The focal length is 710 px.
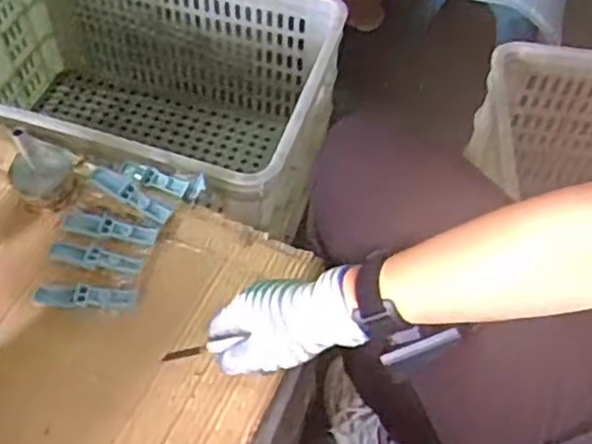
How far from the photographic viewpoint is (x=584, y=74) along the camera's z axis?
1.018 meters

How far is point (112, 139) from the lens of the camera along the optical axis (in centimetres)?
80.1

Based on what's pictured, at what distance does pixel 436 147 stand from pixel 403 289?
0.567 feet

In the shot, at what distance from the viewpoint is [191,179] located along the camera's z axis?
756mm

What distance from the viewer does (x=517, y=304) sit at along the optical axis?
1.673ft

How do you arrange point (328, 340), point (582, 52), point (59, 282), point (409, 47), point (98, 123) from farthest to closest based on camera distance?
point (409, 47) > point (98, 123) > point (582, 52) > point (59, 282) > point (328, 340)

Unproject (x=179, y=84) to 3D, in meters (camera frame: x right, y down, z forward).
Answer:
(-0.206, -0.245, 1.241)

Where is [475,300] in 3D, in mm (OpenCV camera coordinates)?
(129, 56, 521)

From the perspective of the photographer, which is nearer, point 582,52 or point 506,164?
point 506,164

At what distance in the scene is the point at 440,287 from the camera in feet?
1.736

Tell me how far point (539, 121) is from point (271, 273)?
587mm

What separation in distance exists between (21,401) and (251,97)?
0.741 m

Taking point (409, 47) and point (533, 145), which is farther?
point (409, 47)

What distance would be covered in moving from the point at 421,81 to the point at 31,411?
114.4 centimetres

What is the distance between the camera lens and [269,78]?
3.905 ft

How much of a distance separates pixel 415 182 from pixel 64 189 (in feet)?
1.150

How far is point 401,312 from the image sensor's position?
1.779 ft

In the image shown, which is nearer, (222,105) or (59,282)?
(59,282)

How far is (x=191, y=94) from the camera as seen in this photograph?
1243 millimetres

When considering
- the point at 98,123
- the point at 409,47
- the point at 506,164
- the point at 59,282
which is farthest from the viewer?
the point at 409,47

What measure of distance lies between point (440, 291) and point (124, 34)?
0.875 meters

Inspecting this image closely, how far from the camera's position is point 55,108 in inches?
48.32

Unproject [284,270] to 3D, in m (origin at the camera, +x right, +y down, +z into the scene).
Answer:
(-0.011, 0.048, 0.708)
